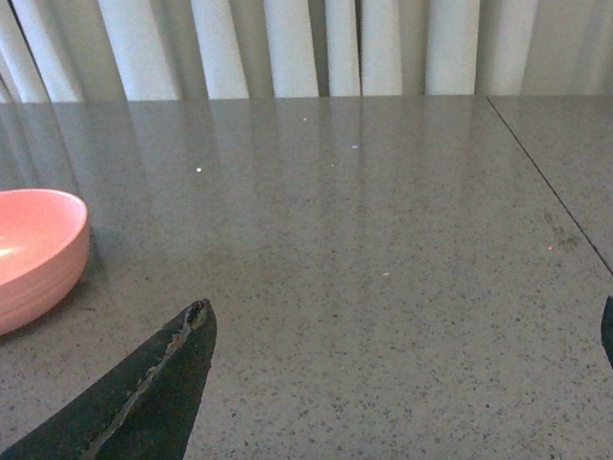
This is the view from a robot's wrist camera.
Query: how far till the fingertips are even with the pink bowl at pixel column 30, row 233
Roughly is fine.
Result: about 233 mm
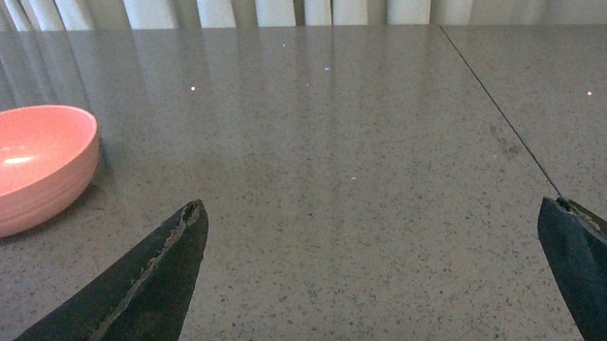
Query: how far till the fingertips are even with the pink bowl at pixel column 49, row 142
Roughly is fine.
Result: about 234 mm
